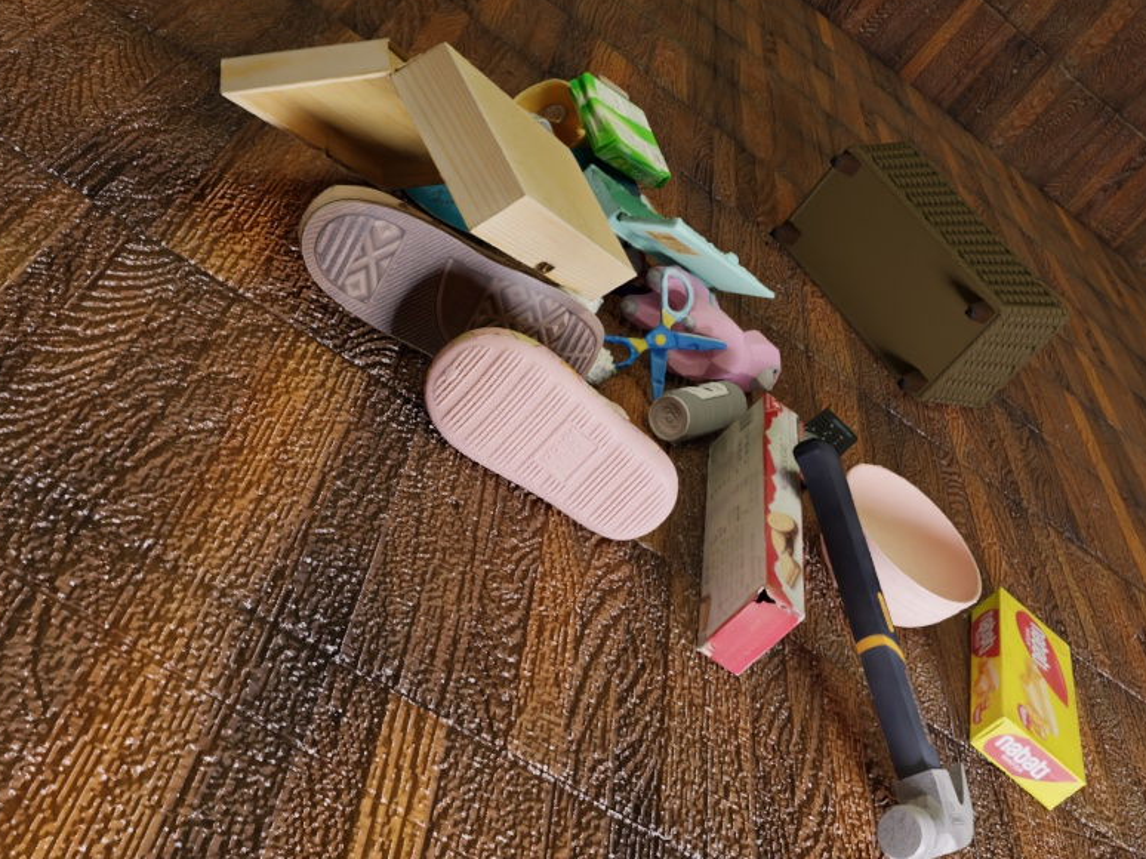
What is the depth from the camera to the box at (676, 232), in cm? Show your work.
Edge pixels: (584, 174), (772, 298)
Actual size across the line of sight ≈ 21.0 cm
Size in pixels = sqrt((772 - 584)^2 + (298 - 174)^2) = 225 px
Focal length ≈ 1360 px
Depth = focal length * actual size / size in pixels = 1360 * 21.0 / 225 = 126.9 cm
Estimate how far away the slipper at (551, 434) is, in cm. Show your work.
Edge pixels: (434, 359), (676, 503)
Actual size across the line of sight ≈ 19.8 cm
Size in pixels = sqrt((676 - 434)^2 + (503 - 359)^2) = 282 px
Depth = focal length * actual size / size in pixels = 1360 * 19.8 / 282 = 95.5 cm
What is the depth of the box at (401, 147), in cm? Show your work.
Edge pixels: (231, 58), (634, 277)
Actual size across the line of sight ≈ 33.1 cm
Size in pixels = sqrt((634 - 231)^2 + (277 - 58)^2) = 459 px
Depth = focal length * actual size / size in pixels = 1360 * 33.1 / 459 = 98.1 cm
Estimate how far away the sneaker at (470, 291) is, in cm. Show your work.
Edge pixels: (303, 214), (588, 372)
Actual size across the line of sight ≈ 24.1 cm
Size in pixels = sqrt((588 - 303)^2 + (372 - 214)^2) = 326 px
Depth = focal length * actual size / size in pixels = 1360 * 24.1 / 326 = 100.5 cm
